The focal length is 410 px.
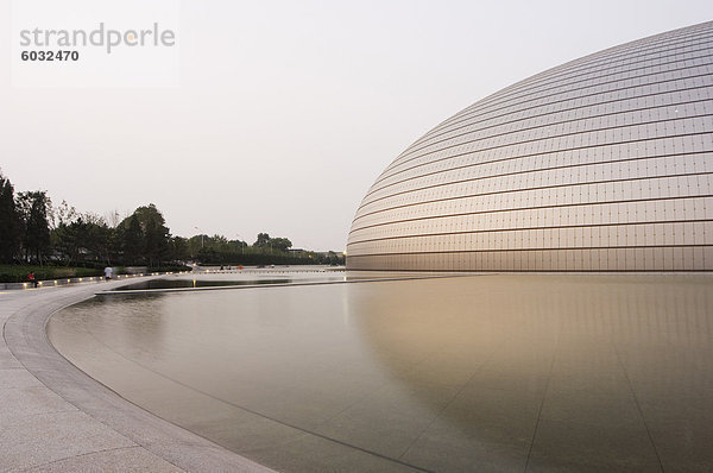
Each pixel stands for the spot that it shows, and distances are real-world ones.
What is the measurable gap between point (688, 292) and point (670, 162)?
46.1 feet

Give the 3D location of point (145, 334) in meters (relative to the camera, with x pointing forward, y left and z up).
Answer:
(7.17, 3.67, -1.70)

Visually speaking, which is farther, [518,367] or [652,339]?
[652,339]

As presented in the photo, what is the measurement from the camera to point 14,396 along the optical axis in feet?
10.8

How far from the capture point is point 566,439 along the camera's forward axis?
293 centimetres

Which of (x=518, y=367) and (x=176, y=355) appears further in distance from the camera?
(x=176, y=355)

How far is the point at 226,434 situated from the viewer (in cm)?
313

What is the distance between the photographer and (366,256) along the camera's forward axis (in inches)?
1586

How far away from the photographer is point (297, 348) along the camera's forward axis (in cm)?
592

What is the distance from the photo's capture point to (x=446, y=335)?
21.9 ft

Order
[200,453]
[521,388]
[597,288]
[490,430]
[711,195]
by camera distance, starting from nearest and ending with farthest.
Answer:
[200,453]
[490,430]
[521,388]
[597,288]
[711,195]

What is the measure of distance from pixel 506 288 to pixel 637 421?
13746mm

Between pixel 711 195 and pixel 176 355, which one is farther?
pixel 711 195

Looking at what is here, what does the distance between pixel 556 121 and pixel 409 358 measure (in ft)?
94.8

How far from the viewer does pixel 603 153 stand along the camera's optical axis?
2578 cm

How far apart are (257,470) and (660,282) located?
70.9 feet

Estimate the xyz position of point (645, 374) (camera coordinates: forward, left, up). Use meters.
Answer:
(4.32, -3.03, -1.45)

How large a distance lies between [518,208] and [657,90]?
11129 millimetres

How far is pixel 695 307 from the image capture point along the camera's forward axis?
9.62m

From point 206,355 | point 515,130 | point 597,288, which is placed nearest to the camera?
point 206,355

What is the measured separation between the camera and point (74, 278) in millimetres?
26109

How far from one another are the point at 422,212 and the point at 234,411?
3089cm

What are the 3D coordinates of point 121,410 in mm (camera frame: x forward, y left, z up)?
(3289, 1872, -1388)
